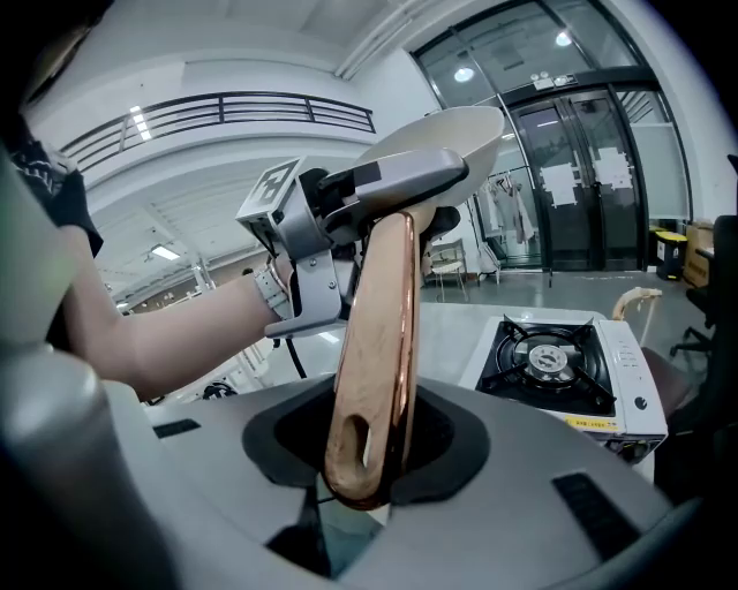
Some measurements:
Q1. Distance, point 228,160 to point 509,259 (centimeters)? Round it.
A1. 410 cm

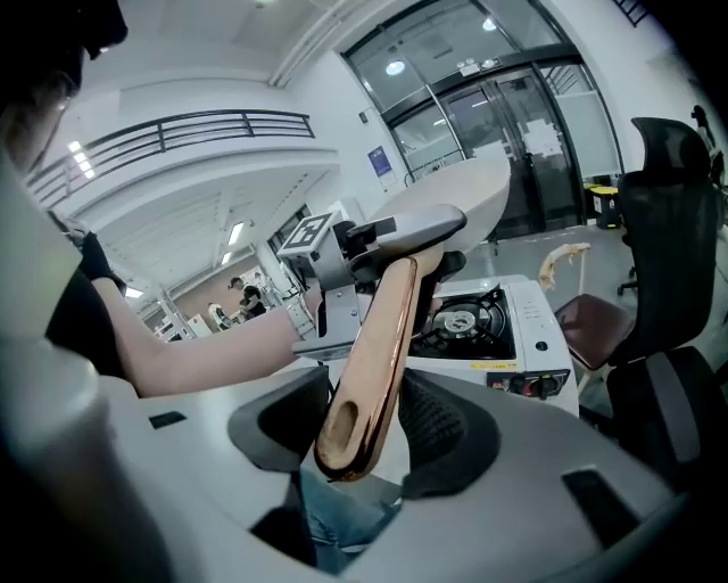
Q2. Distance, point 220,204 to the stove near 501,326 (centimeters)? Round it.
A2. 365 cm

